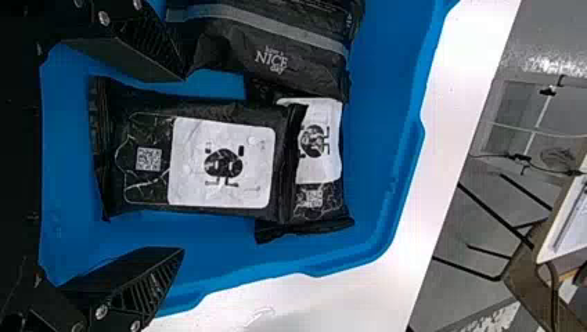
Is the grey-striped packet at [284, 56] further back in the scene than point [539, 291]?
nope
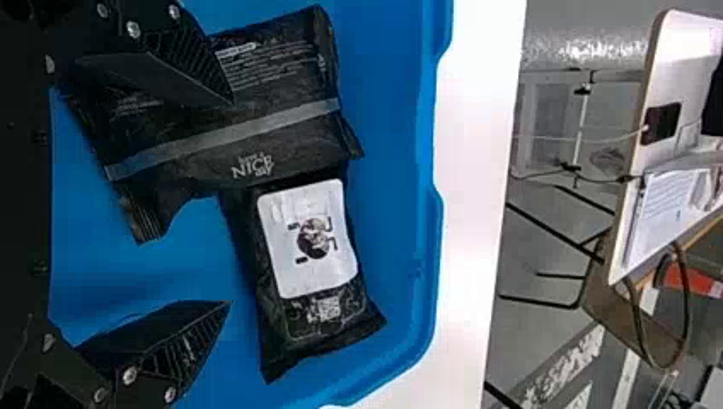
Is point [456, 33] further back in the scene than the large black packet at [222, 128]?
yep
